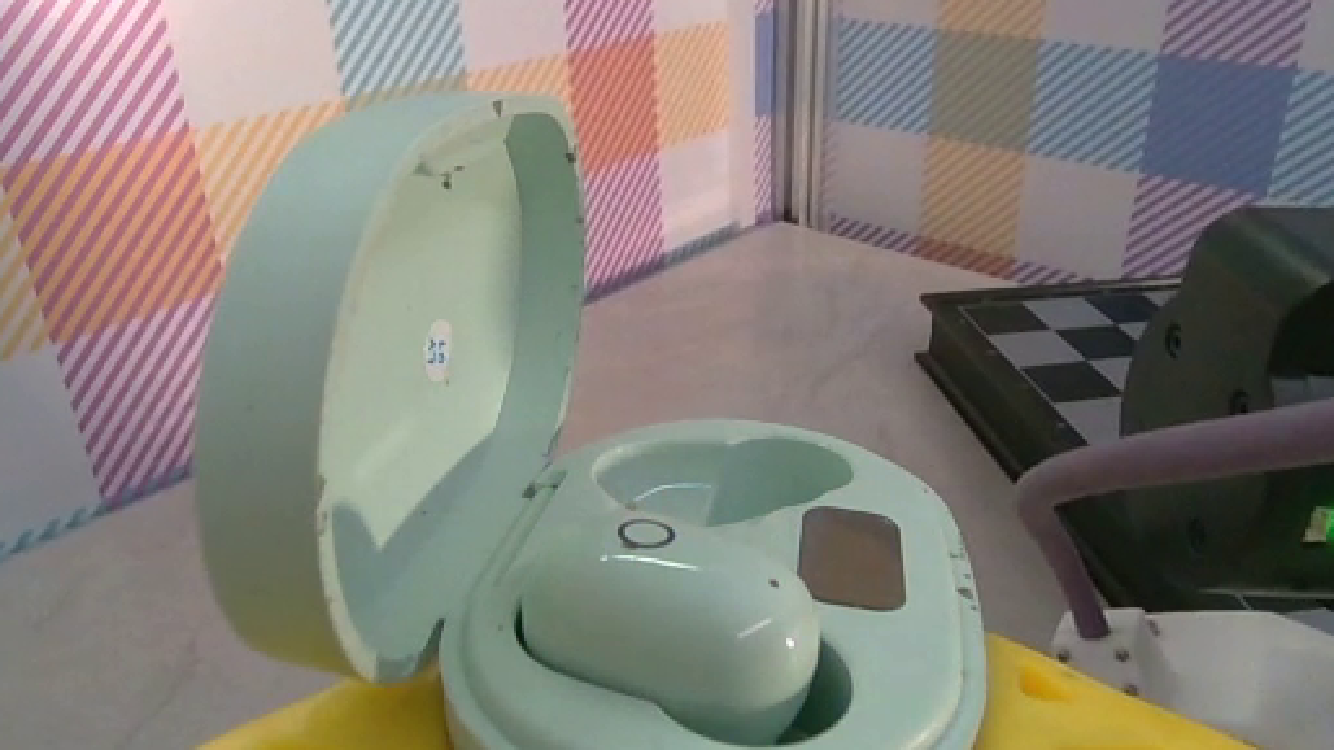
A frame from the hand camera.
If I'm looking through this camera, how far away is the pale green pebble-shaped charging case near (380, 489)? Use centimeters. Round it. Depth: 8 centimeters.
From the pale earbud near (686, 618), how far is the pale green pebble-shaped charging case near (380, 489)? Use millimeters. 30 millimeters or so.
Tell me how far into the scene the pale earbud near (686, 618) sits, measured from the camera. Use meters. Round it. Depth: 0.07 meters.
